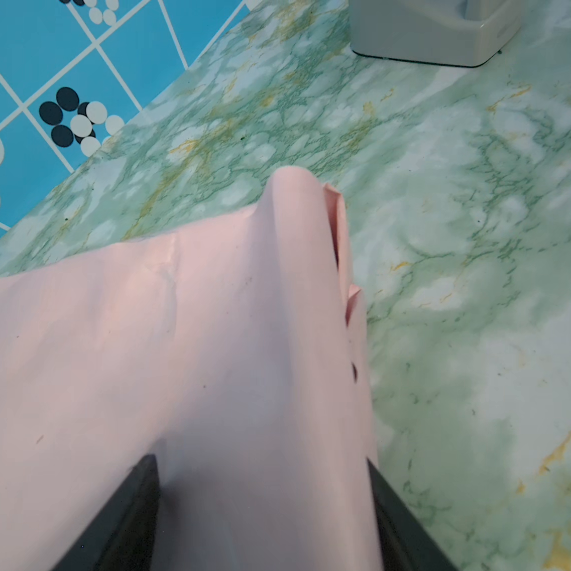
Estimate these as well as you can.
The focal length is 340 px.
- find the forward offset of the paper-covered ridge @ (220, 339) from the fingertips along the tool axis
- 26 millimetres
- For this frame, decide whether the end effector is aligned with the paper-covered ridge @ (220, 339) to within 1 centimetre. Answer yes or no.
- No
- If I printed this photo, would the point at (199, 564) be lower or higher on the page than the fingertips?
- Lower
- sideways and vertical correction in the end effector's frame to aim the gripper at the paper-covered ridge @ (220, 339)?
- 9 millimetres to the left, then 24 millimetres up
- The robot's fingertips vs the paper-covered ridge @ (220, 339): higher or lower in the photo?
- Lower
